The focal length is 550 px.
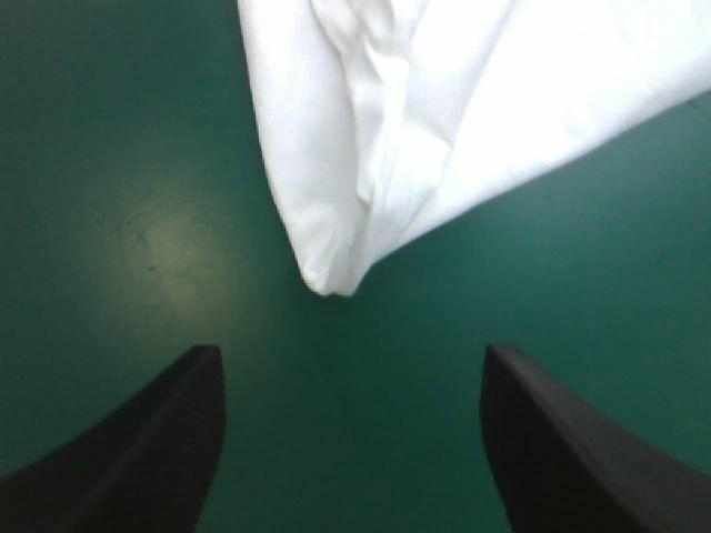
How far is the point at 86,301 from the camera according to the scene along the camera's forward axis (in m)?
0.206

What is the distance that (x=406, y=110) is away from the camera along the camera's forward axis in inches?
7.05

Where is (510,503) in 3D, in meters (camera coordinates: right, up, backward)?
(0.030, -0.049, -0.103)

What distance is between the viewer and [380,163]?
17.9cm

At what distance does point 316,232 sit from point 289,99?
46mm

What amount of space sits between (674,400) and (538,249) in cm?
7.7

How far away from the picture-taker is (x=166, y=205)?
19.6 cm

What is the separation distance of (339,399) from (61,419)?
0.357 feet

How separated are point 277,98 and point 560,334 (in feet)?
0.425

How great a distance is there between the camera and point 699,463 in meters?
0.207

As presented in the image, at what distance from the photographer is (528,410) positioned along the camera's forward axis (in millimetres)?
93

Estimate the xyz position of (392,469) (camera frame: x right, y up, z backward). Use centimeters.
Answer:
(1.6, -9.0, -21.7)

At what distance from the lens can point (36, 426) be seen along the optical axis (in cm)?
21.7

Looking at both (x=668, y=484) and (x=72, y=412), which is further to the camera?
(x=72, y=412)

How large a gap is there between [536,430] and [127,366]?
16.8 centimetres

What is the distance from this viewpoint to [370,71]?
17.5 centimetres

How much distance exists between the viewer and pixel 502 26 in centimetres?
17.3

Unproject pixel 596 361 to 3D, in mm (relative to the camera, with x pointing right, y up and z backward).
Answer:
(89, -44, -200)

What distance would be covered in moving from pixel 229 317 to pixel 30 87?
104 mm

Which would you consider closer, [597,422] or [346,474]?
[597,422]
